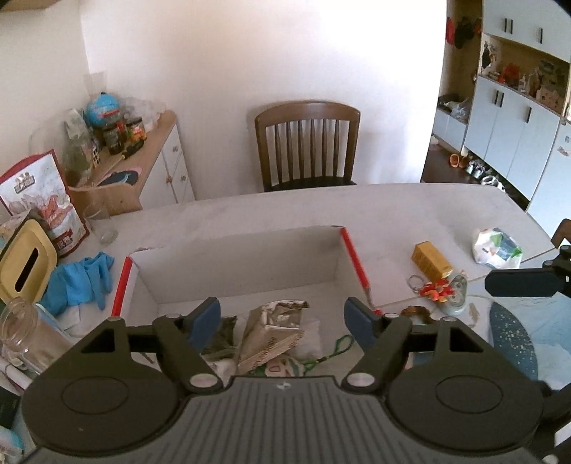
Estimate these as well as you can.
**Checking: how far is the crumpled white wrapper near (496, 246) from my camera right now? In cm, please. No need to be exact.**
37 centimetres

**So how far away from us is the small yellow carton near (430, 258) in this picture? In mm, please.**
377 millimetres

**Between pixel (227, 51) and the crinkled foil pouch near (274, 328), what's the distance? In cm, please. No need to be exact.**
102 centimetres

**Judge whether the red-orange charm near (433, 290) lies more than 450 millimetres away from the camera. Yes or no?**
no

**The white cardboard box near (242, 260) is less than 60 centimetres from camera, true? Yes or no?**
yes

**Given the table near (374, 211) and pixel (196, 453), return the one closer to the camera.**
pixel (196, 453)

